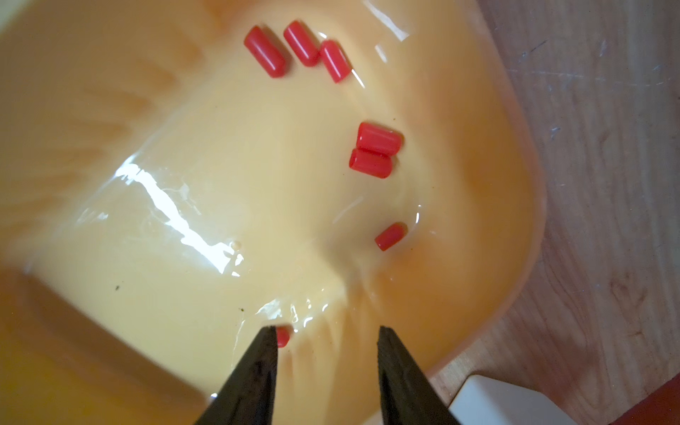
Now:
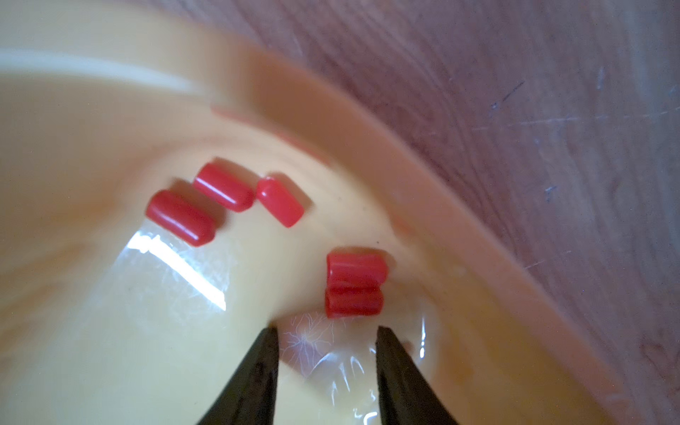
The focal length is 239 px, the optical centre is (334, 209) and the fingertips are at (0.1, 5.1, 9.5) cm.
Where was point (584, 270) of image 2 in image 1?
[573, 203]
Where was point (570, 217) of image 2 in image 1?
[566, 156]
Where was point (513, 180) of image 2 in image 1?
[529, 115]
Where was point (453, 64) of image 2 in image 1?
[499, 17]
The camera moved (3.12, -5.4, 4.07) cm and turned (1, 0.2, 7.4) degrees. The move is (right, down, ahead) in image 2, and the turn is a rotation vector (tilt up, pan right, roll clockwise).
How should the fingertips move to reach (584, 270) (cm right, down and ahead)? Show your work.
Match in image 1: (573, 203)
Lens distortion: small
With the camera's turn undone = (573, 203) rotated by (-1, -0.2, -7.4) degrees = (569, 177)
Disparity in y = 177 - 270 = -93 px
Pixels from centre = 177 - 209 = -32 px
Depth = (focal length × move down - pixels from centre × move ahead) / disparity = (239 × (-5.4) - (-32) × 4.07) / (-93) = (-1290.6 - (-130.24)) / (-93) = -1160.36 / (-93) = 12.5 cm
Right of the camera ≈ 13.2 cm
Down from the camera ≈ 3.0 cm
From the fingertips = (right, down, depth) - fingertips = (13.2, 3.0, 12.5) - (0.1, 5.1, 9.5) = (13.1, -2.1, 3.0) cm
Between the fingers? no
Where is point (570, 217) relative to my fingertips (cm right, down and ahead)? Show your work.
Match in image 1: (566, 156)
Lens distortion: small
With the camera's turn undone = (566, 156) rotated by (-1, -0.2, -7.4) degrees = (555, 131)
Disparity in y = 131 - 217 = -86 px
Pixels from centre = 131 - 209 = -78 px
Depth = (focal length × move down - pixels from centre × move ahead) / disparity = (239 × (-5.4) - (-78) × 4.07) / (-86) = (-1290.6 - (-317.46)) / (-86) = -973.14 / (-86) = 11.3 cm
Right of the camera = (x - centre x) × depth / focal length = (570 - 334) × 11.3 / 239 = 11.2 cm
Down from the camera = (y - centre y) × depth / focal length = (217 - 209) × 11.3 / 239 = 0.4 cm
From the fingertips = (right, down, depth) - fingertips = (11.2, 0.4, 11.3) - (0.1, 5.1, 9.5) = (11.1, -4.7, 1.8) cm
Between the fingers? no
